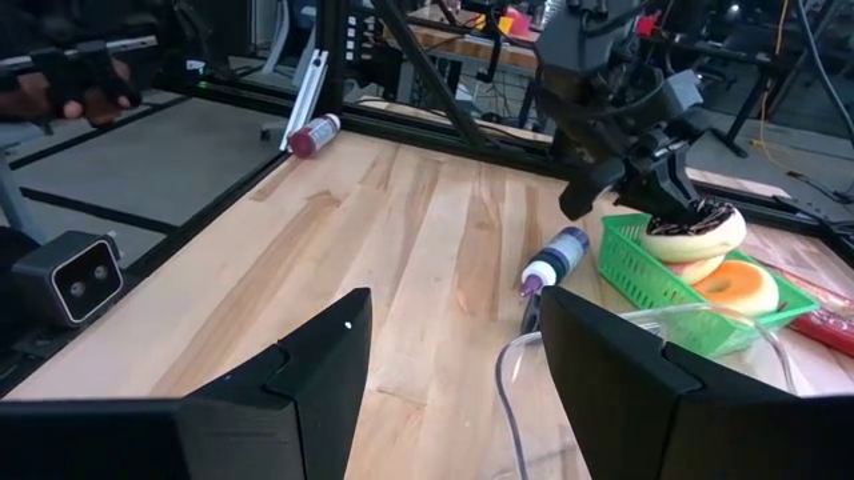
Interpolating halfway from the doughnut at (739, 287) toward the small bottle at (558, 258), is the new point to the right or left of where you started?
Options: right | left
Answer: left
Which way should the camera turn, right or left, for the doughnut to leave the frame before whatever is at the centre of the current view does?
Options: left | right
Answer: left
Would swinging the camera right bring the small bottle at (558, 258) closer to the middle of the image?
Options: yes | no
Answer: yes
